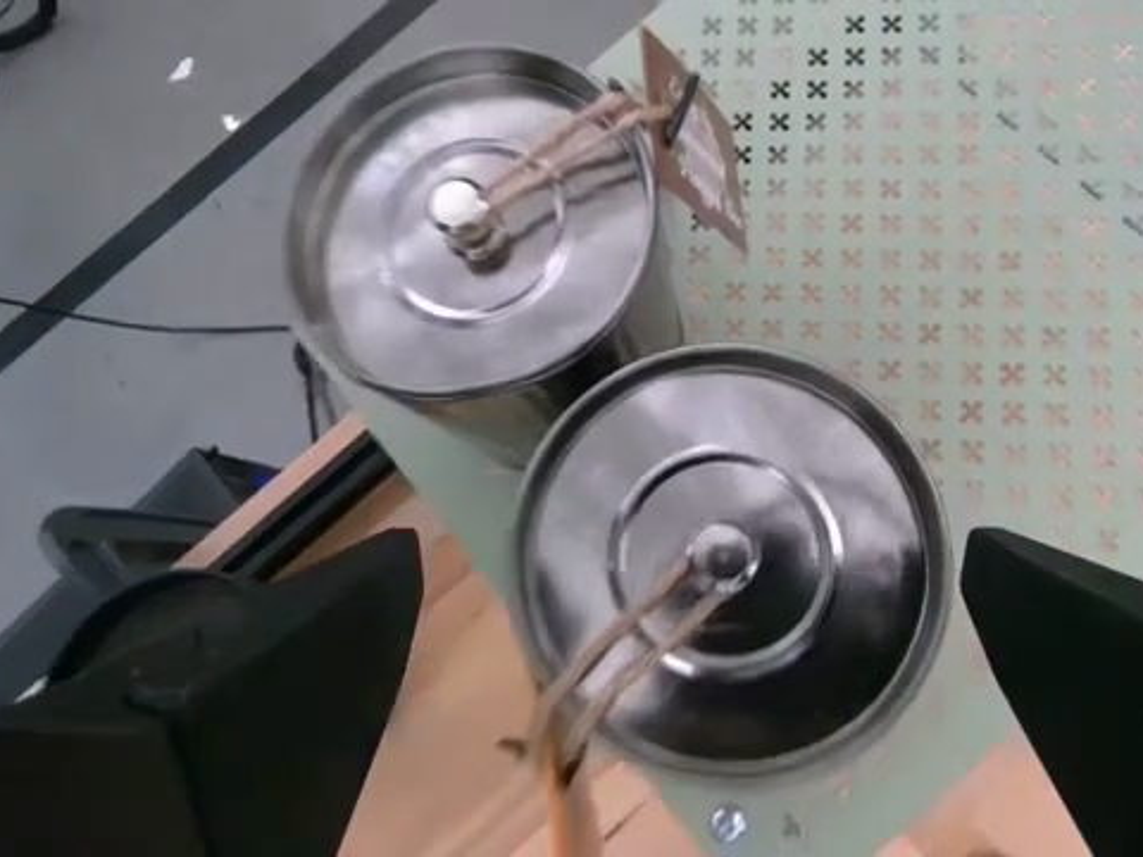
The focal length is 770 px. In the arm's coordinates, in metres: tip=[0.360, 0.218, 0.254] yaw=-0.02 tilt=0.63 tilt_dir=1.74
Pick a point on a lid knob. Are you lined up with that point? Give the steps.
Lid knob: at (463, 215)
Going straight down, the gripper lands at: (707, 583)
Error right in the image ≈ -0.044 m
Error up in the image ≈ 0.069 m
Image right, in the arm's axes = (cos(yaw), sin(yaw)) = (cos(-0.02), sin(-0.02)) = (1.000, -0.020)
Image up, in the arm's axes = (-sin(yaw), cos(yaw)) = (0.020, 1.000)
Move = error right × image right + error up × image up = -0.044 × (1.000, -0.020) + 0.069 × (0.020, 1.000) = (-0.043, 0.070) m
New position = tip + move = (0.360, 0.218) + (-0.043, 0.070) = (0.317, 0.288) m
Length of the move = √((-0.043)² + 0.070²) = 0.082 m
Lined up (within 0.02 m)? 0.082 ≥ 0.02, so no
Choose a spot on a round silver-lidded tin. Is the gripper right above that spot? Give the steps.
Round silver-lidded tin: at (727, 465)
Going straight down, the gripper lands at: (707, 583)
Error right in the image ≈ 0.004 m
Error up in the image ≈ 0.021 m
Image right, in the arm's axes = (cos(yaw), sin(yaw)) = (cos(-0.02), sin(-0.02)) = (1.000, -0.020)
Image up, in the arm's axes = (-sin(yaw), cos(yaw)) = (0.020, 1.000)
Move = error right × image right + error up × image up = 0.004 × (1.000, -0.020) + 0.021 × (0.020, 1.000) = (0.004, 0.021) m
New position = tip + move = (0.360, 0.218) + (0.004, 0.021) = (0.364, 0.239) m
Length of the move = √(0.004² + 0.021²) = 0.021 m
Lined up (within 0.02 m)? 0.021 ≥ 0.02, so no
